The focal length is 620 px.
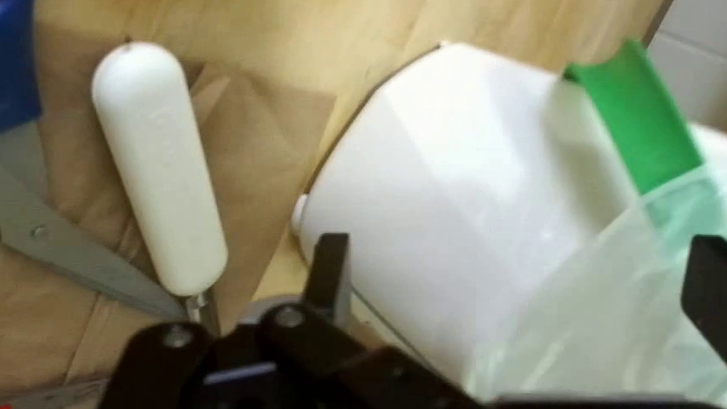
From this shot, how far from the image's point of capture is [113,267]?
24.4cm

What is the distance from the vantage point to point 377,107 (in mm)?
312

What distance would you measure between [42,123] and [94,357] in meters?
0.109

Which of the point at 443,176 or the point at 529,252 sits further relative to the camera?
the point at 443,176

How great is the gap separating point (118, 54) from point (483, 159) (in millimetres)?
147

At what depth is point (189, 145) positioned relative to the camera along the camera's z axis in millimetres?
231

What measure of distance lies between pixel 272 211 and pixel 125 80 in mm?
123

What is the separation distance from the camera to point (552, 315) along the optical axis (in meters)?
0.202

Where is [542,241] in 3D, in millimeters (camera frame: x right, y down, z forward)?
(67, 14, 230)

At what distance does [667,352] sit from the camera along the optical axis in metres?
0.176

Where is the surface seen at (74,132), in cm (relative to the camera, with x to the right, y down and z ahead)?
(-9.6, -2.4, 21.3)

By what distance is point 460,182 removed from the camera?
0.262m

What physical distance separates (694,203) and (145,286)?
20.9 centimetres

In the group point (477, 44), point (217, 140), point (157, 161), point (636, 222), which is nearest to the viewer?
point (636, 222)

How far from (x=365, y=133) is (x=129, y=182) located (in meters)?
0.119

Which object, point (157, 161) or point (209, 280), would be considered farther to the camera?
point (209, 280)

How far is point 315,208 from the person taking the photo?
1.022 ft

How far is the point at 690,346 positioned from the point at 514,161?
0.110 metres

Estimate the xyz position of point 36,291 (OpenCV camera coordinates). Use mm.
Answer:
(-116, 31, 229)

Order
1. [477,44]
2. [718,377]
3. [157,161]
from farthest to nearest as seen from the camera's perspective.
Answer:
[477,44] → [157,161] → [718,377]

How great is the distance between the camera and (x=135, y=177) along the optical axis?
0.738 feet

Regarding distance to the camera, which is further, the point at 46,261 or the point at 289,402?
the point at 46,261

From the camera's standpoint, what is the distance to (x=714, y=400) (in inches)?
6.40
